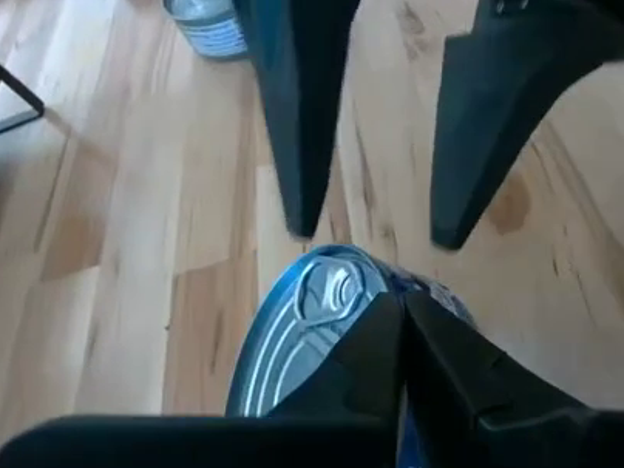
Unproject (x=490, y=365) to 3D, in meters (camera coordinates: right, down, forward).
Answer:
(0.025, 0.019, 0.069)

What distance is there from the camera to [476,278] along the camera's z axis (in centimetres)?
18.2

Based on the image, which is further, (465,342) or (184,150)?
(184,150)

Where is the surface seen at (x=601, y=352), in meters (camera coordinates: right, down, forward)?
(0.093, 0.038, 0.153)

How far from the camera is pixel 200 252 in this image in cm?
24.1

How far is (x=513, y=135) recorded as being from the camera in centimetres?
14.2

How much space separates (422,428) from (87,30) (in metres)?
0.425

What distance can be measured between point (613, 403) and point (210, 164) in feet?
0.695

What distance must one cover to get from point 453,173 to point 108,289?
177 mm

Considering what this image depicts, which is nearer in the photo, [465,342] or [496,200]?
[465,342]

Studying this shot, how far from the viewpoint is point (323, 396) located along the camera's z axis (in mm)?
63

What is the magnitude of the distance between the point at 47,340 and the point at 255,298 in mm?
109

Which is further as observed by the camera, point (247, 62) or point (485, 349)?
point (247, 62)

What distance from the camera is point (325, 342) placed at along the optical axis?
0.444 ft

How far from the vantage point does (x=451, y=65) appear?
0.162m

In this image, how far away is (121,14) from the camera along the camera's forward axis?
1.315 feet

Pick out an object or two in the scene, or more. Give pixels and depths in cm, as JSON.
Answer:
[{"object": "silver lid", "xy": [311, 311], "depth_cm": 14.3}]

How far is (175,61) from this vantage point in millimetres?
337
